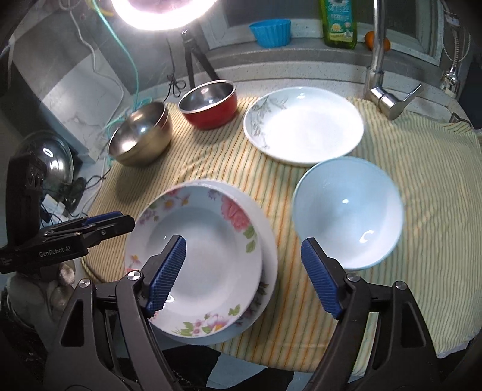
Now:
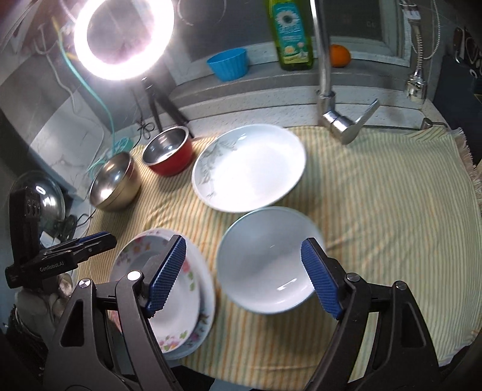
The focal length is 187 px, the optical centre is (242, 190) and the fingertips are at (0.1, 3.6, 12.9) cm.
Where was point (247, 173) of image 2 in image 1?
[302, 131]
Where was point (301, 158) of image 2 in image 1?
[359, 122]
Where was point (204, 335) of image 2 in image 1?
[261, 309]
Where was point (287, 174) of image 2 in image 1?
[346, 135]
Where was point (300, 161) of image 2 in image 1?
[359, 125]
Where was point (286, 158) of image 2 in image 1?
[342, 121]
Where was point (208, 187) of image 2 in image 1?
[260, 140]
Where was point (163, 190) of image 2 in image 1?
[200, 143]
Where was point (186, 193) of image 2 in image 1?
[231, 146]
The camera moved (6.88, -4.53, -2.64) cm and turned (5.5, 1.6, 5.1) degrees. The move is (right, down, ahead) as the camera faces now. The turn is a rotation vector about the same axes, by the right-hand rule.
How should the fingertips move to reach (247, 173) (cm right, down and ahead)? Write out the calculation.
Match in image 1: (302, 131)
Lens distortion: too large to triangulate
Estimated depth ≈ 30.6 cm
Right of the camera = (x - centre x) · depth / focal length = (247 - 242) · 30.6 / 187 = 0.8 cm
Down from the camera = (y - centre y) · depth / focal length = (173 - 190) · 30.6 / 187 = -2.8 cm
From the fingertips = (right, down, depth) - fingertips = (0.8, -2.8, 30.6) - (0.1, 3.6, 12.9) = (0.7, -6.4, 17.7) cm
Would closing now pinch that exact spot? no
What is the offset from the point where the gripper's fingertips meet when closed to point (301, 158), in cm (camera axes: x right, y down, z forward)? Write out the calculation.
Match in image 1: (359, 122)
Lens distortion: too large to triangulate
Estimated depth ≈ 25.8 cm
Right of the camera ≈ 8.6 cm
Down from the camera ≈ -4.6 cm
From the fingertips = (right, down, depth) - fingertips = (8.6, -4.6, 25.8) - (0.1, 3.6, 12.9) = (8.5, -8.2, 12.9) cm
Would closing now pinch that exact spot? no
